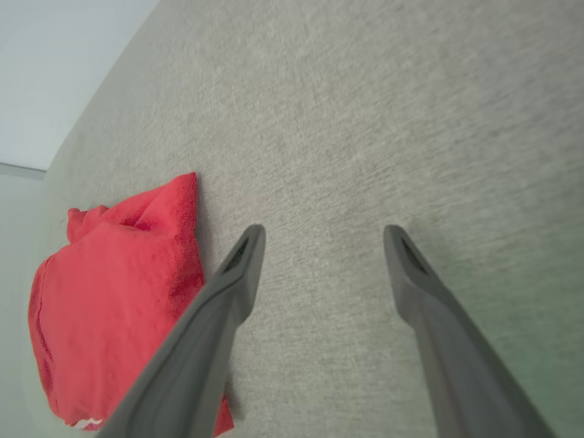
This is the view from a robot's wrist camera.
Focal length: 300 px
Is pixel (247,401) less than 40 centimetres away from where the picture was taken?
yep
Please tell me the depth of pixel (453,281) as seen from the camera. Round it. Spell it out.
ten centimetres
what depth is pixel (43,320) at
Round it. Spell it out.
twenty-six centimetres
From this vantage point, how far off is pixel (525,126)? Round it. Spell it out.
nine centimetres
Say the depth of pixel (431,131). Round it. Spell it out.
eleven centimetres
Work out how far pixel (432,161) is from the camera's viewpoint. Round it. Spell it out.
eleven centimetres
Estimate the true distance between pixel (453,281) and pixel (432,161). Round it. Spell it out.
four centimetres
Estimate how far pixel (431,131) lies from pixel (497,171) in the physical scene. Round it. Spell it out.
three centimetres
